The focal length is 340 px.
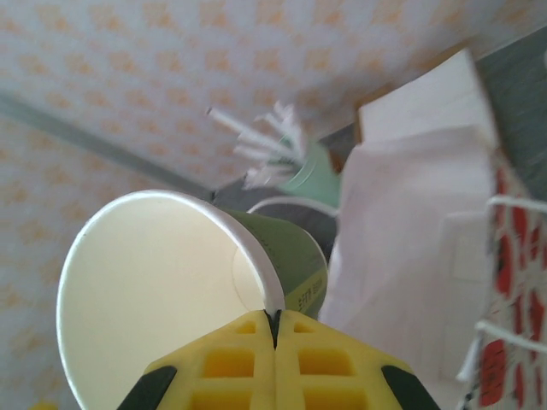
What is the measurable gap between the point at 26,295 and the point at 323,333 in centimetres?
81.7

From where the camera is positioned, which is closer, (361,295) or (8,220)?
(361,295)

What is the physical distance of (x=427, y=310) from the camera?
0.42 m

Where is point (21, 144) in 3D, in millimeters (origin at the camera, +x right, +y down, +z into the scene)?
(-579, -130, 750)

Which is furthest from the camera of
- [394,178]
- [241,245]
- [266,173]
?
[266,173]

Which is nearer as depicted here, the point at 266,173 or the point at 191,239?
the point at 191,239

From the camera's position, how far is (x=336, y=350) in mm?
69

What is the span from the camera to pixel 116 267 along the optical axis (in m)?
0.13

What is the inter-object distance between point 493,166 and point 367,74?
1.427 ft

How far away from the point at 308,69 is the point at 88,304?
0.60 meters

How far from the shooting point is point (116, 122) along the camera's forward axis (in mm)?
810

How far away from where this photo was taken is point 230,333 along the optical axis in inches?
2.97

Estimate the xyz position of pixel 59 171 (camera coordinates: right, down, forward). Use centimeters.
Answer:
(-52.0, -7.4, 79.1)

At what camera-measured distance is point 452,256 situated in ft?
1.53

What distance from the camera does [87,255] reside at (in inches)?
4.84

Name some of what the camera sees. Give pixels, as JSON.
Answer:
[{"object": "cup", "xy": [294, 256]}]

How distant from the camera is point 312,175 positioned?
554 mm
